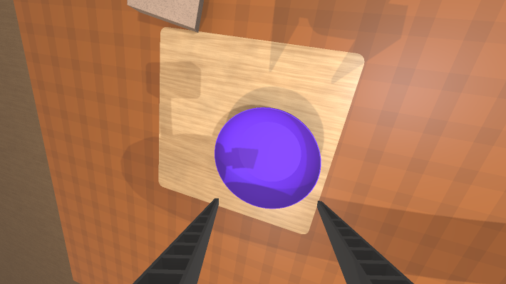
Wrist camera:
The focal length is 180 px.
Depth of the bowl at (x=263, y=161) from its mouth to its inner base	36 mm
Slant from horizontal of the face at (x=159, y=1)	25 degrees
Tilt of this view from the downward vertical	23 degrees
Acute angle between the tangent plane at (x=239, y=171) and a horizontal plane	37 degrees
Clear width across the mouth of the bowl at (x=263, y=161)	155 mm
